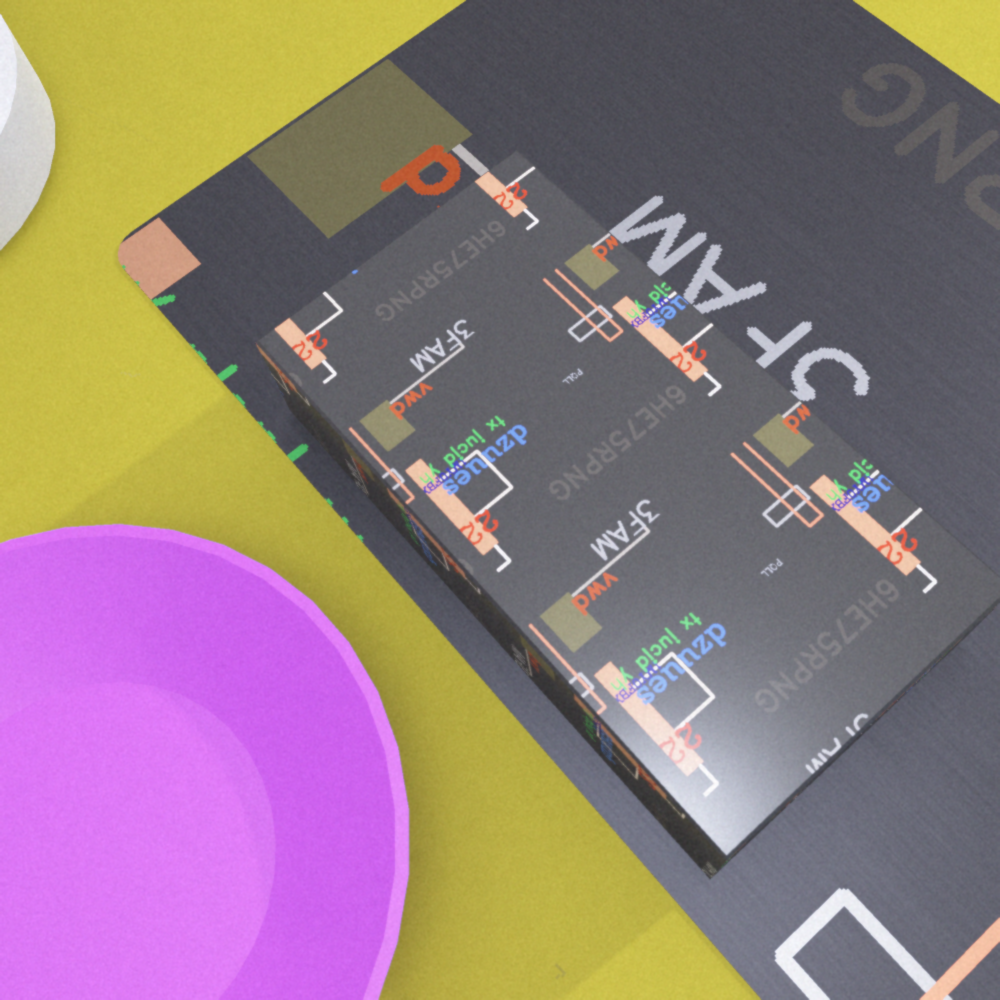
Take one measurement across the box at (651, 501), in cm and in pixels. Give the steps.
Real size ≈ 16.6 cm
Opposite edges: (408, 229), (861, 735)
Size in pixels = √((861 − 408)² + (735 − 229)²) = 679 px
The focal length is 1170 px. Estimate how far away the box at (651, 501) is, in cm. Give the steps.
Distance = focal length × real size / size in pixels = 1170 × 16.6 / 679 = 28.6 cm
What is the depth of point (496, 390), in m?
0.284
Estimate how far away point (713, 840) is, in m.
0.238
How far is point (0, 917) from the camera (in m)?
0.278
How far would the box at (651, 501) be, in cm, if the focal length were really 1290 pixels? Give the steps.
Distance = focal length × real size / size in pixels = 1290 × 16.6 / 679 = 31.5 cm
